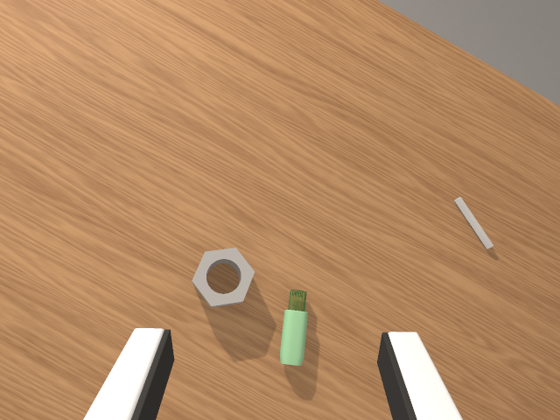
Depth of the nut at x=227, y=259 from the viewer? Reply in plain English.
Somewhere near 28.4 centimeters.
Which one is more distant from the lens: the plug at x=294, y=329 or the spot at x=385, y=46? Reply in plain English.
The spot at x=385, y=46, by depth.
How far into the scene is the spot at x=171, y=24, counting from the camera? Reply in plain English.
35.5 centimeters or so.
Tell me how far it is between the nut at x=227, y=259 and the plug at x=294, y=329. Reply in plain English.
Roughly 6.9 centimeters.
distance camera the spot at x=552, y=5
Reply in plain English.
Looks like 133.4 centimeters.
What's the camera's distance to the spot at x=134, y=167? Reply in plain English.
It's roughly 31.2 centimeters from the lens.
